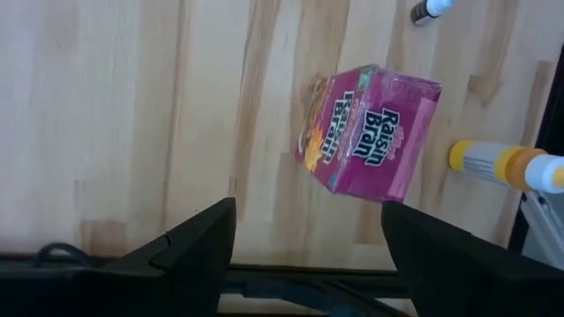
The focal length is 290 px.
I need to move sideways to line up with the yellow-capped tube at (507, 165), and the move is 16.9 cm to the right.
I need to move sideways to line up with the pink raisin bran box at (370, 132), and the move is 3.3 cm to the right.
In the end effector frame, the vertical misalignment between the approach axis and the pink raisin bran box at (370, 132) is 2.0 cm up.
The yellow-capped tube at (507, 165) has a depth from the camera of 22.8 cm.
Measured along the approach axis, the fingertips are short of the pink raisin bran box at (370, 132) by 4.5 cm.
